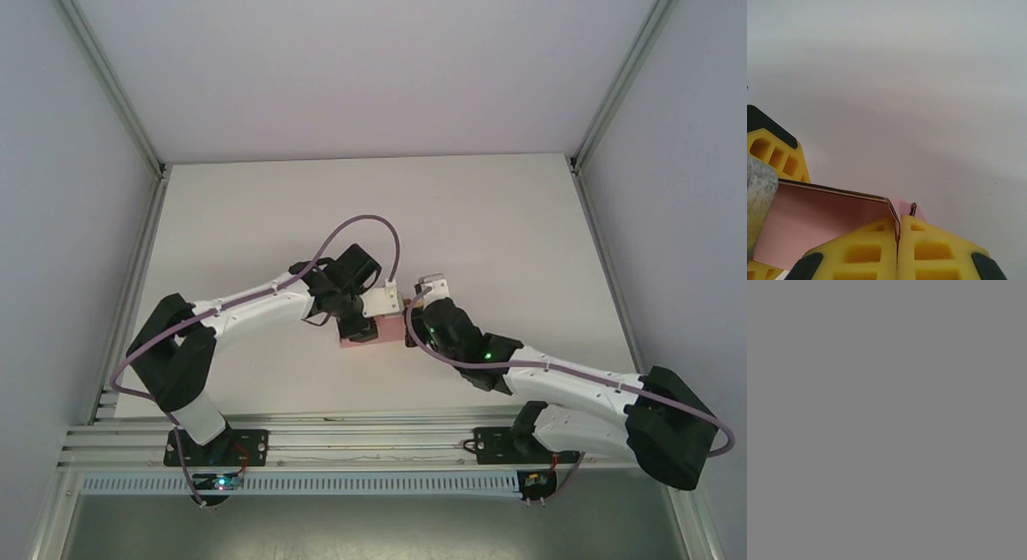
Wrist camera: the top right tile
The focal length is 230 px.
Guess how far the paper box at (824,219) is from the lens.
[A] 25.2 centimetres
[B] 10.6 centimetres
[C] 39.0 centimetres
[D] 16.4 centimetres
B

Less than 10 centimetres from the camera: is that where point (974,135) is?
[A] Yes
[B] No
B

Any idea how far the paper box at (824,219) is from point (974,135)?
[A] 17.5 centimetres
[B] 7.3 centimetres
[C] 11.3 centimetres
A

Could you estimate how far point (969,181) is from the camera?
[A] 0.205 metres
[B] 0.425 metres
A

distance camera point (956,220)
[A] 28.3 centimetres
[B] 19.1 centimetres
B

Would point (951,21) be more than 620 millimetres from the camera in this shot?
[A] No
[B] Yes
A

